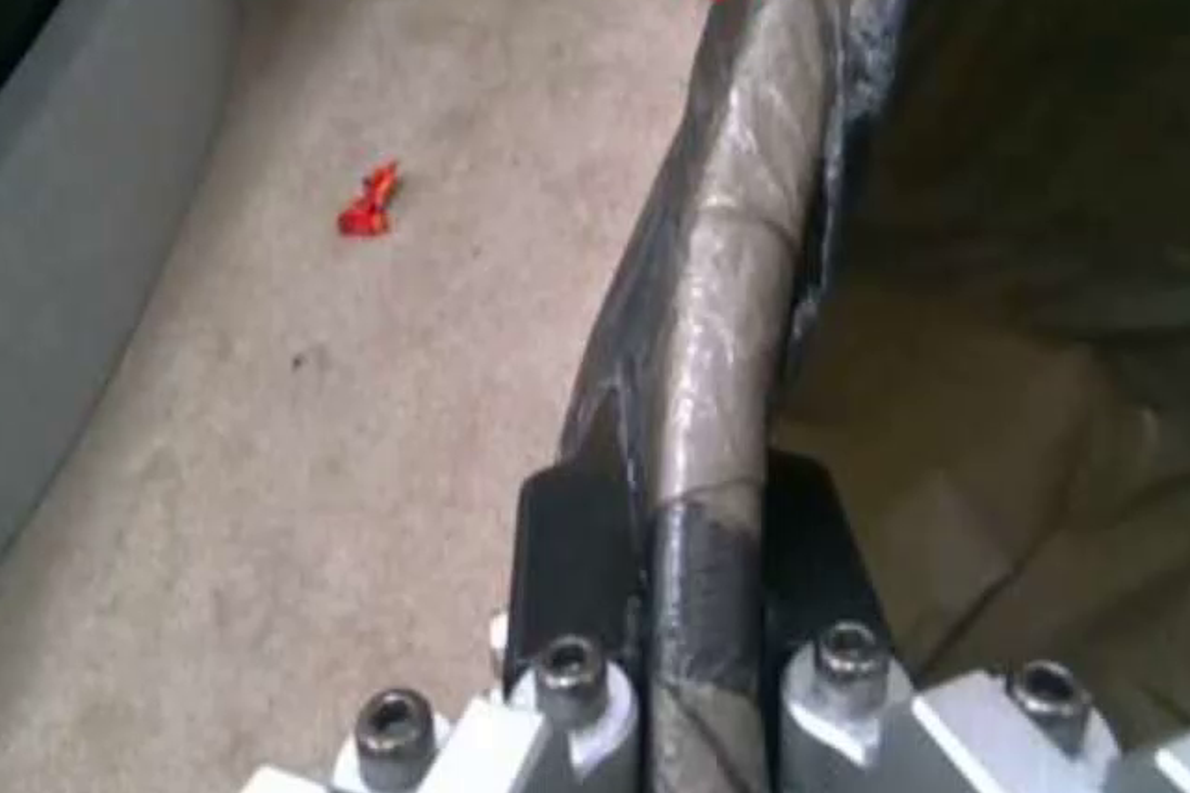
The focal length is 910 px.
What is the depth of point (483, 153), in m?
0.869
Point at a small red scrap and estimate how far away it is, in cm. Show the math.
Location: (362, 218)
Endpoints: (361, 236), (373, 169)
Apparent size = sqrt((373 - 361)^2 + (236 - 169)^2) = 68 px
Physical size ≈ 6.0 cm
Distance = focal length * physical size / apparent size = 910 * 6.0 / 68 = 80.3 cm
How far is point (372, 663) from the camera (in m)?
0.572
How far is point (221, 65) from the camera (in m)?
0.934
